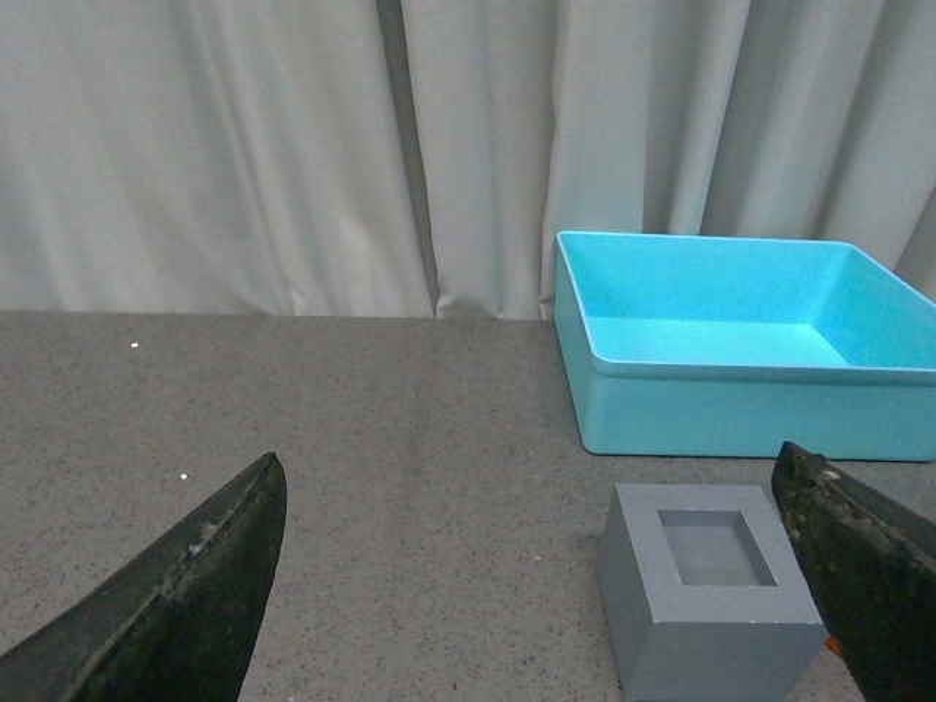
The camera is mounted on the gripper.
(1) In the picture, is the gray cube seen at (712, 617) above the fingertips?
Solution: No.
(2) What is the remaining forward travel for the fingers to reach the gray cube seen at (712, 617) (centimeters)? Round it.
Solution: 10cm more.
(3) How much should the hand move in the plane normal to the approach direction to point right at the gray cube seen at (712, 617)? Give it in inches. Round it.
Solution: The sideways and vertical offset from the gripper's axis to the gray cube seen at (712, 617) is 4in right and 7in down.
